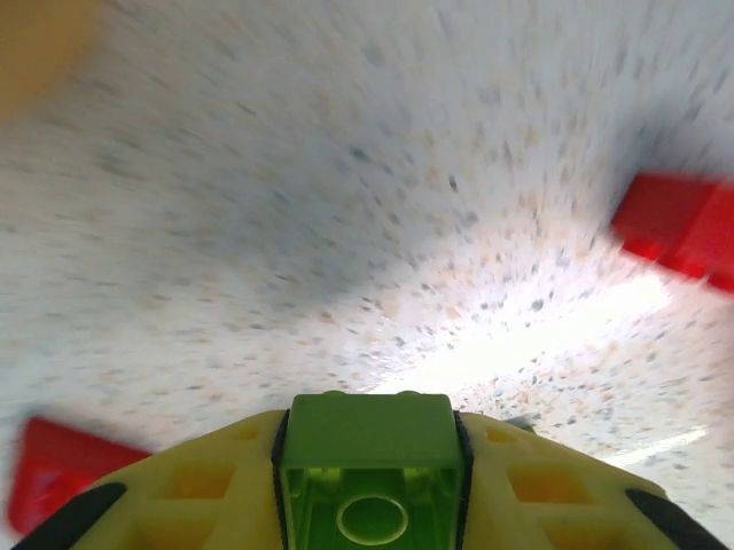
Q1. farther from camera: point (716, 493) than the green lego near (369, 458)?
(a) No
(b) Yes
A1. b

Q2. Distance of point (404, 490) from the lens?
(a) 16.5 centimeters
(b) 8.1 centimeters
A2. b

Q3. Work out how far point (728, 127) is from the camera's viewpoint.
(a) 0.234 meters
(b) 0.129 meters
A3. b

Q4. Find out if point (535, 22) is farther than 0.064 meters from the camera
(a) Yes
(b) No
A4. a

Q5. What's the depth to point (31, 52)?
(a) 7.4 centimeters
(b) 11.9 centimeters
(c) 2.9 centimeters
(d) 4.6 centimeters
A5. b

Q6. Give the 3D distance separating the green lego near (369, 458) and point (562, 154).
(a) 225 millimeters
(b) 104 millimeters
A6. b

